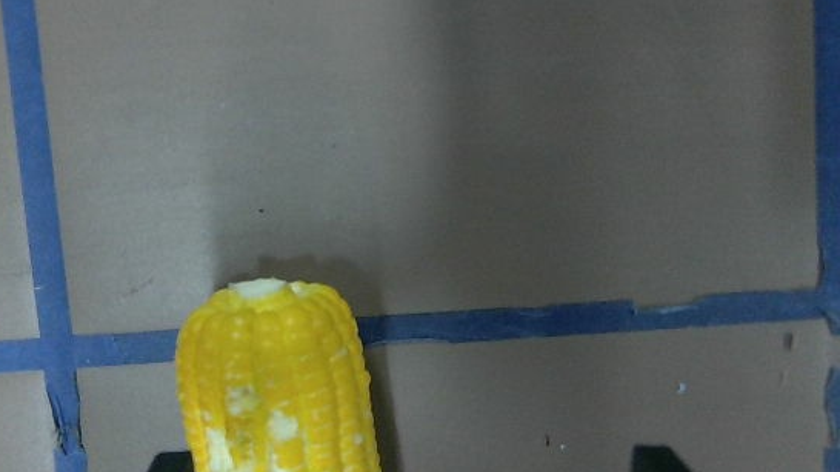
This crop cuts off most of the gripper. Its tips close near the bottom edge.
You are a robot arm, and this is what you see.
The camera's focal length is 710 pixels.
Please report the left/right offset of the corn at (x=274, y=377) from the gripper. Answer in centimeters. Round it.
left 3
